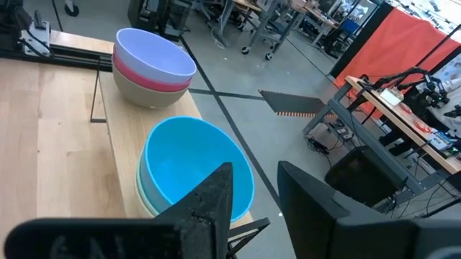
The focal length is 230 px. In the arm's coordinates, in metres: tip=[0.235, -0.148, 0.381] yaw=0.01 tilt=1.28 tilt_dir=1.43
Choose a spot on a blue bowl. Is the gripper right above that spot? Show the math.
Blue bowl: pixel (189, 147)
Where the gripper would land: below the image
Offset right in the image ~ 0.002 m
Offset up in the image ~ 0.173 m
Image right, in the arm's axes = (cos(yaw), sin(yaw)) = (cos(0.01), sin(0.01)) = (1.000, 0.010)
Image up, in the arm's axes = (-sin(yaw), cos(yaw)) = (-0.010, 1.000)
Move = offset right * image right + offset up * image up = 0.002 * (1.000, 0.010) + 0.173 * (-0.010, 1.000) = (0.000, 0.173) m
Target = tip + move = (0.235, -0.148) + (0.000, 0.173) = (0.235, 0.025) m
Length of the move = sqrt(0.000**2 + 0.173**2) = 0.173 m
Lined up (within 0.02 m)? 0.173 >= 0.02, so no
